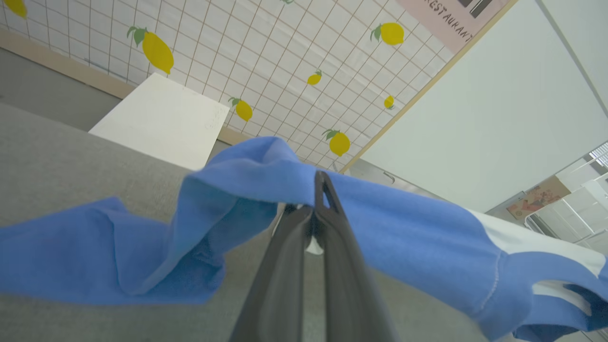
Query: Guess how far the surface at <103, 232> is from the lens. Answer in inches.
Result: It's about 6.5 inches away.
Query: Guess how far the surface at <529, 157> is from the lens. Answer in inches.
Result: It's about 44.8 inches away.
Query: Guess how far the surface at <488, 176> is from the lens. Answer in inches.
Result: It's about 48.5 inches away.
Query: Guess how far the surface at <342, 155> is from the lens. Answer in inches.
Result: It's about 33.5 inches away.
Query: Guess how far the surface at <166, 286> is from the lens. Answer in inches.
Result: It's about 6.5 inches away.
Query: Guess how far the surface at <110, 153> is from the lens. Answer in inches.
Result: It's about 8.4 inches away.
